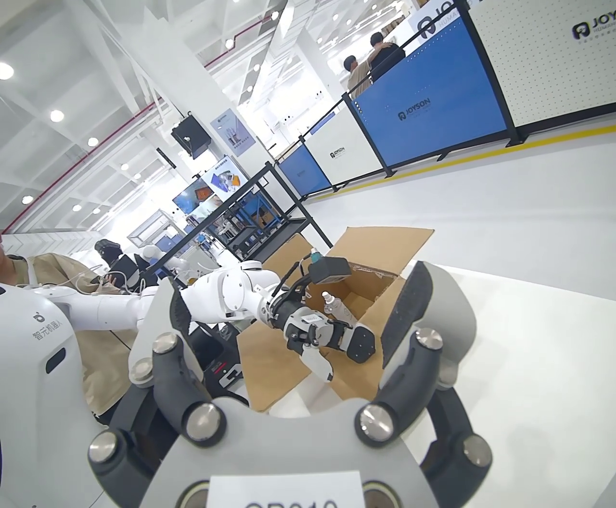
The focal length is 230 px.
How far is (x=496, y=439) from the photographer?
0.30m

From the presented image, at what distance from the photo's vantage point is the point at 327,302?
588 mm

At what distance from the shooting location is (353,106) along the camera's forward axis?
2.83m

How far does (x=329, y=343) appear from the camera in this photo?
0.37m

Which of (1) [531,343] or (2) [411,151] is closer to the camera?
(1) [531,343]

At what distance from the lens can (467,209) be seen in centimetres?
163.4

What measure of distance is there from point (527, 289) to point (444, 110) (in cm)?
240.6

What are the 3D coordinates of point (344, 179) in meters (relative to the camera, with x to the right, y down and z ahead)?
(0.759, -1.348, 3.971)

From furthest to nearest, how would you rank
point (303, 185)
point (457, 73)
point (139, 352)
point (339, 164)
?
1. point (303, 185)
2. point (339, 164)
3. point (457, 73)
4. point (139, 352)

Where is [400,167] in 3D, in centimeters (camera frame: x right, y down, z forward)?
(138.4, -125.2, 313.3)

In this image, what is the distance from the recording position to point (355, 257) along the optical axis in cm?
57.6

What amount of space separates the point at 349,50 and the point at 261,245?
17.561 ft

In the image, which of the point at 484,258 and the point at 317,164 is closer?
the point at 484,258

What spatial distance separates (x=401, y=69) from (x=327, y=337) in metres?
2.74

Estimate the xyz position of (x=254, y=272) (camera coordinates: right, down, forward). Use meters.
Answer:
(-0.090, 0.030, 0.450)

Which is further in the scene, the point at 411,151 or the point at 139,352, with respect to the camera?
the point at 411,151

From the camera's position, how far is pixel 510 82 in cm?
152.6

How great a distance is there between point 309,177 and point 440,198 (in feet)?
9.68

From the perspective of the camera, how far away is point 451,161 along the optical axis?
90.60 inches

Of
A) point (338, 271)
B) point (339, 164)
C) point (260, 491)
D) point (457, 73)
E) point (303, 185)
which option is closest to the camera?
point (260, 491)

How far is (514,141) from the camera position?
1779 mm

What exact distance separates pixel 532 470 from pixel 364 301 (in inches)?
18.13

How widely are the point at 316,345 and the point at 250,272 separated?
7.86 inches
